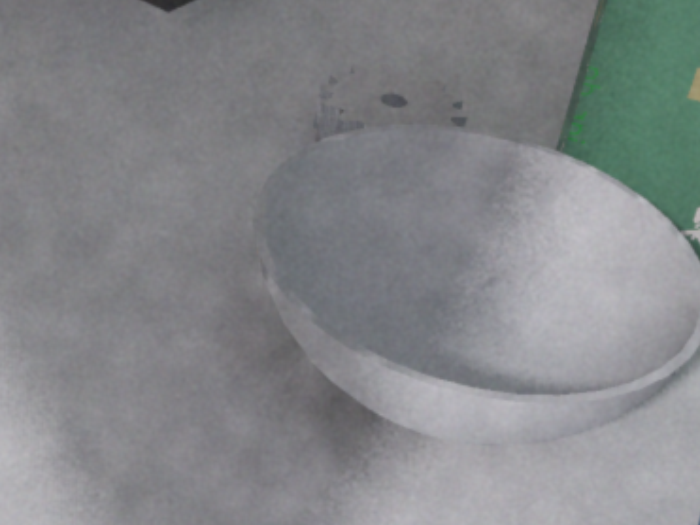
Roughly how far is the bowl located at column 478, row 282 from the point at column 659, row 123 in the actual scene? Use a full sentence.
The distance of the bowl located at column 478, row 282 from the point at column 659, row 123 is about 8 cm.
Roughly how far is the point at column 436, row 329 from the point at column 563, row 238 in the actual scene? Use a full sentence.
The distance of the point at column 436, row 329 from the point at column 563, row 238 is about 5 cm.
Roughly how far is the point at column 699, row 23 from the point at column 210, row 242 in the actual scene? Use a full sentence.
The distance of the point at column 699, row 23 from the point at column 210, row 242 is about 17 cm.
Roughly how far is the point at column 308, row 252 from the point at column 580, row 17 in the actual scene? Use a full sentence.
The distance of the point at column 308, row 252 from the point at column 580, row 17 is about 28 cm.
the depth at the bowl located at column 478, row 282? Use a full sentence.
In camera coordinates, the bowl located at column 478, row 282 has a depth of 46 cm.
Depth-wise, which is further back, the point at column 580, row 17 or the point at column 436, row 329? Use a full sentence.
Seen from the camera, of the point at column 580, row 17 and the point at column 436, row 329 the further one is the point at column 580, row 17.
